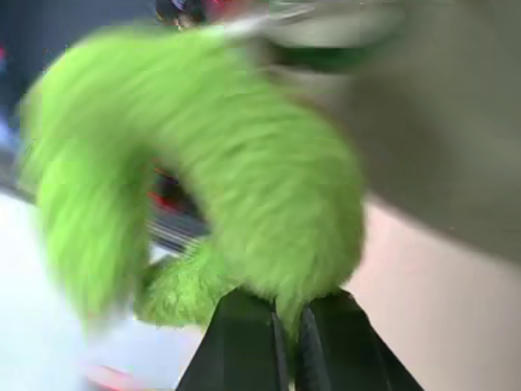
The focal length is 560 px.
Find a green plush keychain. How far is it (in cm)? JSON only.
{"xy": [133, 97], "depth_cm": 9.0}
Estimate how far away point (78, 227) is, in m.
0.102
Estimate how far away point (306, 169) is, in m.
0.081
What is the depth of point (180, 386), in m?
0.071
